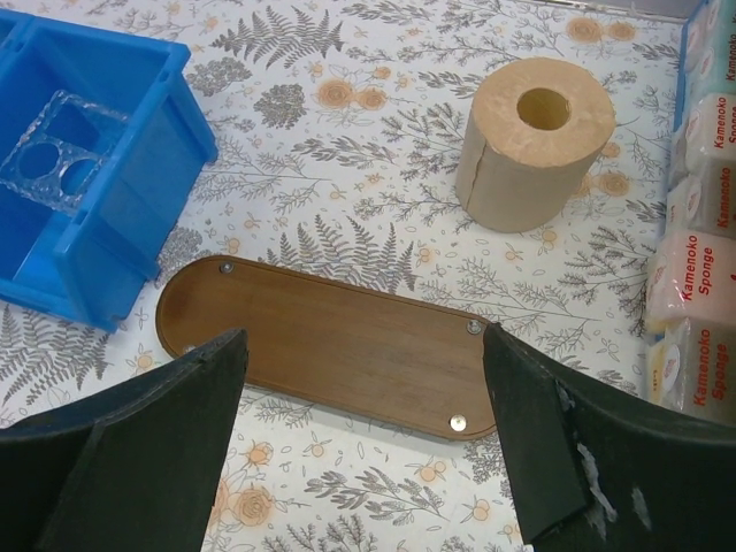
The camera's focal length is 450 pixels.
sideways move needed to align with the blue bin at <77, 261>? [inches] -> Best guess: 8.3 inches left.
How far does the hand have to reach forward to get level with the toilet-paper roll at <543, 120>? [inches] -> 9.9 inches more.
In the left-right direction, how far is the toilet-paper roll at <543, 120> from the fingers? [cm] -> 14.1 centimetres right, approximately.
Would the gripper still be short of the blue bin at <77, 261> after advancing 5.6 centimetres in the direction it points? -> Yep
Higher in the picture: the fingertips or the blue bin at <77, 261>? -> In the picture, the blue bin at <77, 261> appears higher than the fingertips.
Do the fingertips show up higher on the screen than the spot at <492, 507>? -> Yep.
